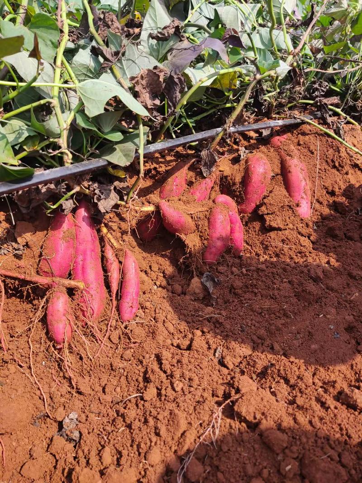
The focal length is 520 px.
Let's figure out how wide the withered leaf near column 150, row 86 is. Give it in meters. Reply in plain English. The span of the withered leaf near column 150, row 86 from edge to edge is 0.053 m.
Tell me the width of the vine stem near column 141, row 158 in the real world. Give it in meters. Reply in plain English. The vine stem near column 141, row 158 is roughly 0.005 m across.
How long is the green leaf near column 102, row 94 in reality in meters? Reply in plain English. The actual length of the green leaf near column 102, row 94 is close to 0.116 m.
